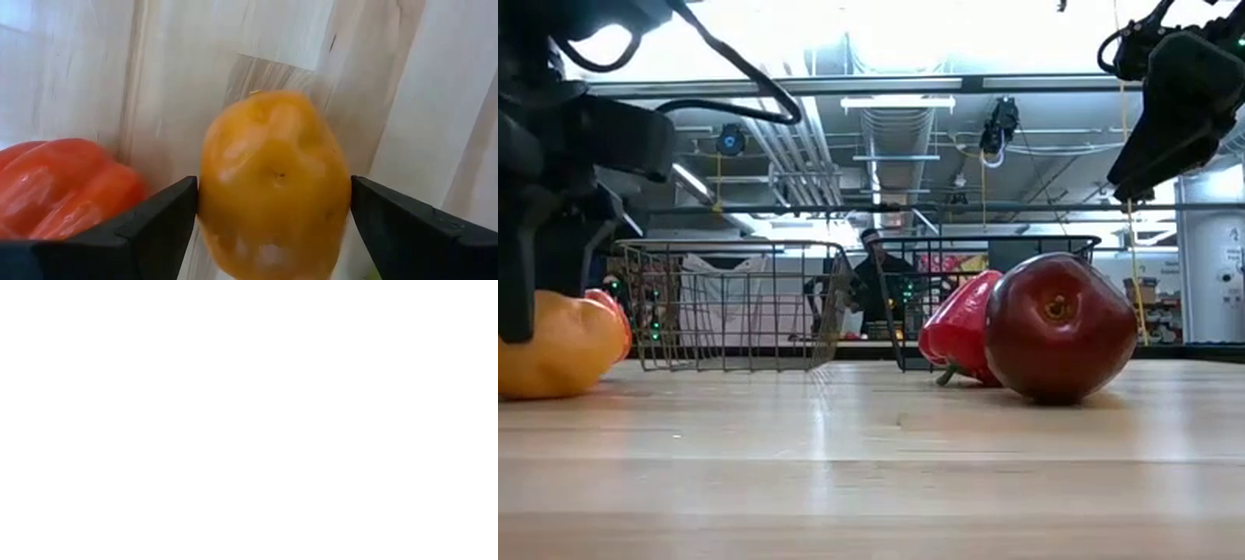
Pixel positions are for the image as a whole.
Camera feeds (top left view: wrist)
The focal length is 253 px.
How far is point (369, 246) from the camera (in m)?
0.09
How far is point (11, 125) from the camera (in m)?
0.15
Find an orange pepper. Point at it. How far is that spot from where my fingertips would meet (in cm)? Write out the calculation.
Where the fingertips would meet: at (274, 186), depth ≈ 11.0 cm
Orange pepper: at (272, 186), depth ≈ 9.1 cm
Ahead = object depth - fingertip depth = 9.1 - 11.0 = -1.9 cm
Right of the fingertips ≈ -0.2 cm
Down from the fingertips ≈ -0.3 cm
Straight-line distance = √(ahead² + right² + down²) = √((-1.9)² + (-0.2)² + (-0.3)²) = 1.9 cm
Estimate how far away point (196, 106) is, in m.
0.14
